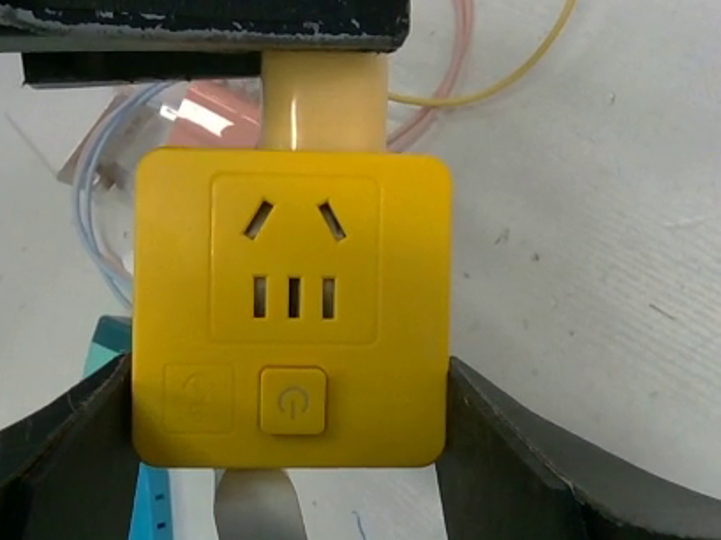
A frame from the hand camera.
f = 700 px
Check whether the width of the yellow cube socket at 291,292 is under 10 cm.
A. No
B. Yes
Answer: B
Can you tell how far the yellow cube socket at 291,292 is from the camera?
A. 12.6 cm
B. 8.4 cm
Answer: A
